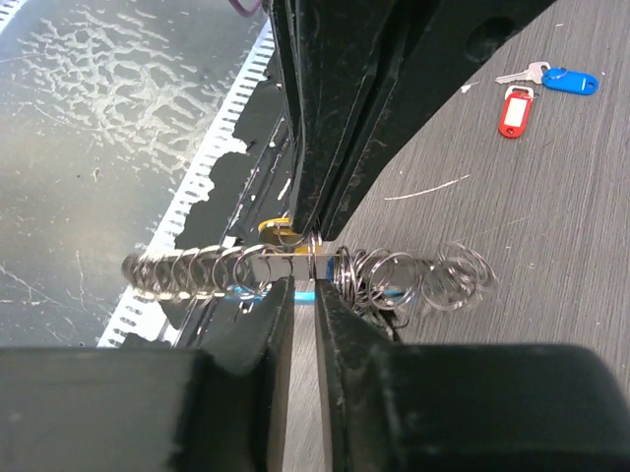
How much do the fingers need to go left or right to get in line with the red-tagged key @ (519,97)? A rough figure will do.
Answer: right 200 millimeters
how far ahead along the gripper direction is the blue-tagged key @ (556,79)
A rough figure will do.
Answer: around 271 millimeters
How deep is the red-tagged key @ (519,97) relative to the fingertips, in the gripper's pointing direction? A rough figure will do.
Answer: around 254 millimeters
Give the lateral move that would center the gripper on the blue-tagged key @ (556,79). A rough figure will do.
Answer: right 238 millimeters
